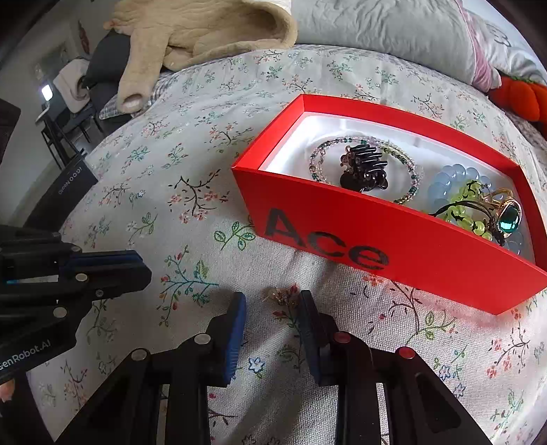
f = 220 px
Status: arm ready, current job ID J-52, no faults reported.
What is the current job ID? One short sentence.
The current job ID is J-52.

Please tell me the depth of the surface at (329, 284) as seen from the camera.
Looks like 4.4 inches.

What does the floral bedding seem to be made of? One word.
Fabric

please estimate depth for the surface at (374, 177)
That's 3.6 inches.

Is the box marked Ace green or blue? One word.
Red

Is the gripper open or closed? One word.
Open

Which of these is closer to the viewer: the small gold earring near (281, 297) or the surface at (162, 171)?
The nearer one is the small gold earring near (281, 297).

